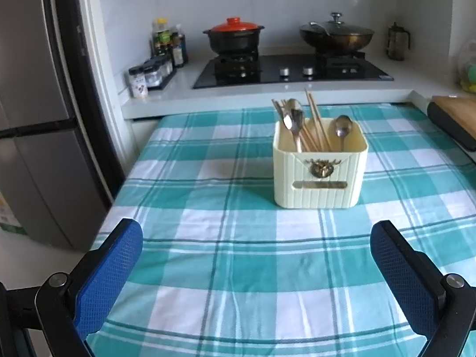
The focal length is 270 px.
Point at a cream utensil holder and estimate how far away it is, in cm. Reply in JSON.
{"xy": [307, 179], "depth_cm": 45.7}
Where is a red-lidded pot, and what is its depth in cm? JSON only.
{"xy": [231, 38], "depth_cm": 99.6}
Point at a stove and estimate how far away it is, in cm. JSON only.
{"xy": [243, 70], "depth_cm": 106.2}
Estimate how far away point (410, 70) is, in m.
1.044
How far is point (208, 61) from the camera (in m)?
1.303
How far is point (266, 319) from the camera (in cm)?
31.3
